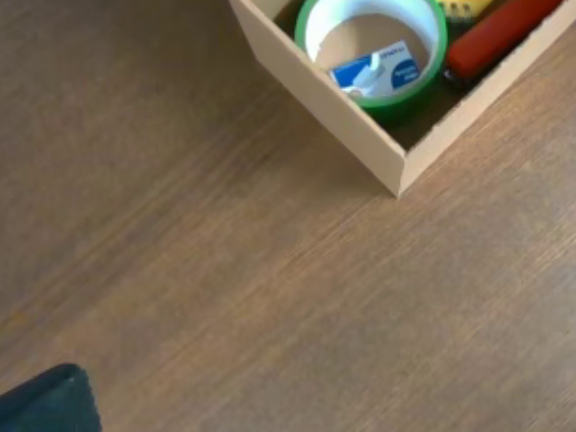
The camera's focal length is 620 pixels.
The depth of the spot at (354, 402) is 37.4 cm.
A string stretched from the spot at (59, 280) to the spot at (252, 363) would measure 13.1 cm.
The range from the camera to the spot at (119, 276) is 40.7 cm.
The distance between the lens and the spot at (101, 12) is 43.8 cm.
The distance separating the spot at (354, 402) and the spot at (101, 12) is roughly 30.8 cm.
